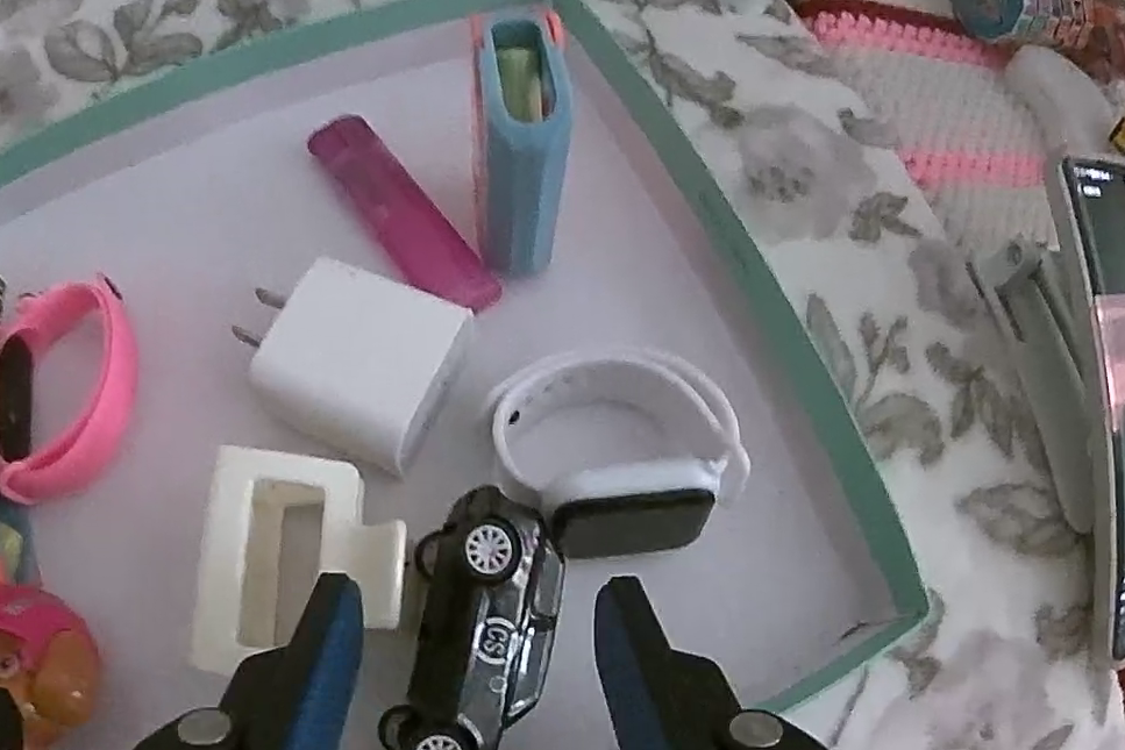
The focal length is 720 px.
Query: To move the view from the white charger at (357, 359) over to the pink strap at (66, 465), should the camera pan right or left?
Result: left
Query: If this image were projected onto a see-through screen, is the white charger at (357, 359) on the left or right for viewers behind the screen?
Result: right
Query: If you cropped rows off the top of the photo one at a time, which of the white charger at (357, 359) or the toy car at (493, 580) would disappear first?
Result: the white charger
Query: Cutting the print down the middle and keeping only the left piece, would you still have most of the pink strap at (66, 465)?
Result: yes
